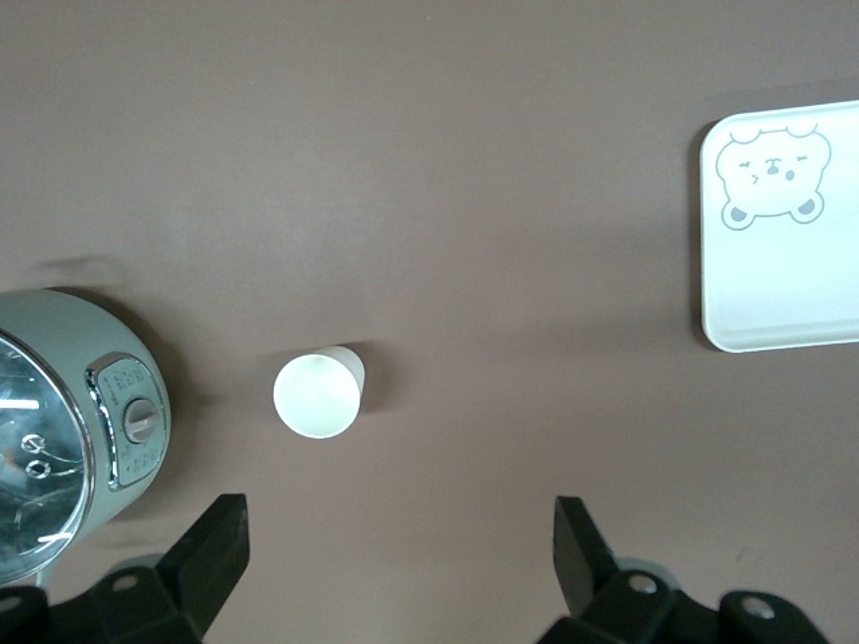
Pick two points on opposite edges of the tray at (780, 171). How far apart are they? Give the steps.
Physical size ≈ 22.5 cm
Edges: (779, 110), (779, 348)
Apparent size = 348 - 110 = 238 px
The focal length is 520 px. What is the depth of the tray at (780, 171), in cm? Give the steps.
Distance = focal length * physical size / apparent size = 520 * 22.5 / 238 = 49.2 cm
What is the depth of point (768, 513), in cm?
55.0
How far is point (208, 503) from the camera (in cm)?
57.2
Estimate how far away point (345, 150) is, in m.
0.495
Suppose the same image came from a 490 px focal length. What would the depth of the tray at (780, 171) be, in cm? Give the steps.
Distance = focal length * physical size / apparent size = 490 * 22.5 / 238 = 46.3 cm
